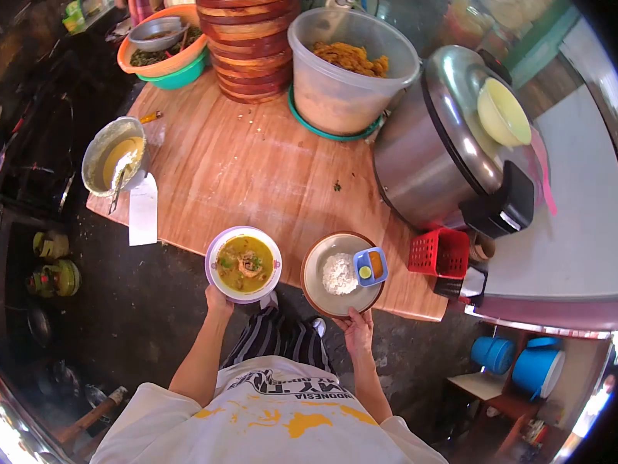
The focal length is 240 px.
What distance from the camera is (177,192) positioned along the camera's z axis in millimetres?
564

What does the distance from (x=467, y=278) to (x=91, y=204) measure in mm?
1131

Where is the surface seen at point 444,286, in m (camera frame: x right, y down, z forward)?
(0.383, 0.152, 0.576)

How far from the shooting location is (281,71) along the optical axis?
529mm

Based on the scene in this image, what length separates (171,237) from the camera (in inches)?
21.64

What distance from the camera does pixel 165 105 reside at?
589 millimetres

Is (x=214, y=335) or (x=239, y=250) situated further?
(x=239, y=250)

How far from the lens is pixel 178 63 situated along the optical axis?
45.8cm

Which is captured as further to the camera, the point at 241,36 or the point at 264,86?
the point at 264,86

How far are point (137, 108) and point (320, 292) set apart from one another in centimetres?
82.8

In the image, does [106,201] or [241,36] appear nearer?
[241,36]

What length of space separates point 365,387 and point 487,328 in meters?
1.858

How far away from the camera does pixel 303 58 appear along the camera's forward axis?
1.255 feet

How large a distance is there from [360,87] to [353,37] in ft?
0.910

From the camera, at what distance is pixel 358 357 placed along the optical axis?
471mm

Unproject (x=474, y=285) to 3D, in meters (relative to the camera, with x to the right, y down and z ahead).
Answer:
(0.443, 0.141, 0.508)

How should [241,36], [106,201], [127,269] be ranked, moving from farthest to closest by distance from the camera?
[127,269] > [106,201] > [241,36]

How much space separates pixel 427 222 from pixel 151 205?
0.733 meters

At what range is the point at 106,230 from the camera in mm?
1233

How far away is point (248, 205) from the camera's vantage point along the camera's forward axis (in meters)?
0.590

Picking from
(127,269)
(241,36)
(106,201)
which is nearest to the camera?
(241,36)

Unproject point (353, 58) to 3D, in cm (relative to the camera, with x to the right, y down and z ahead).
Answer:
(12.9, -44.6, 48.9)

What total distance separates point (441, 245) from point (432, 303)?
0.565 ft
